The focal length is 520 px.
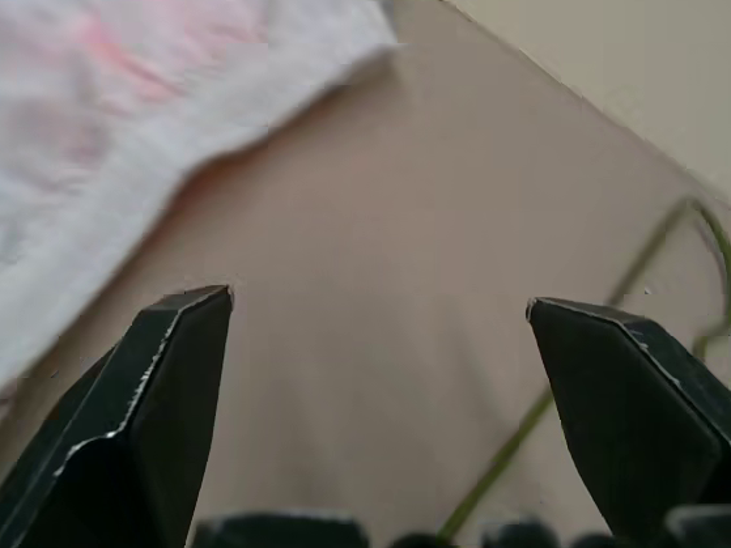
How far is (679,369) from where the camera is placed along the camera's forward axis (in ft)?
0.220

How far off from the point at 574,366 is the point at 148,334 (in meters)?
0.067

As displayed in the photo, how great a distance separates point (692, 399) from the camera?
63 millimetres

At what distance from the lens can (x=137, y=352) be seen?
0.213ft

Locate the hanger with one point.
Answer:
[653, 255]

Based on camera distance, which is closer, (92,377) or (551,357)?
(92,377)

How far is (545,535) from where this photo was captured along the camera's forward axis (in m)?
0.057

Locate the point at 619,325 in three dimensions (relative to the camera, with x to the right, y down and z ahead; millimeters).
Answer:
(37, 7, 75)

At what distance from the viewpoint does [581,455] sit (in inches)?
3.33

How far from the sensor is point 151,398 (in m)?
0.060

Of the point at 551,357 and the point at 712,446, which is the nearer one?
the point at 712,446

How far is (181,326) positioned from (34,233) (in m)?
0.138

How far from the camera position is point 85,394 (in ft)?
0.195

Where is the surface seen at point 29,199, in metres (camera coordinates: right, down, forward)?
(-0.120, -0.027, 0.178)

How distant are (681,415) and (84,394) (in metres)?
0.071

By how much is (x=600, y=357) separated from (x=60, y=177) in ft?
0.614

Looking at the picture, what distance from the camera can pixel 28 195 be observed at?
0.585ft
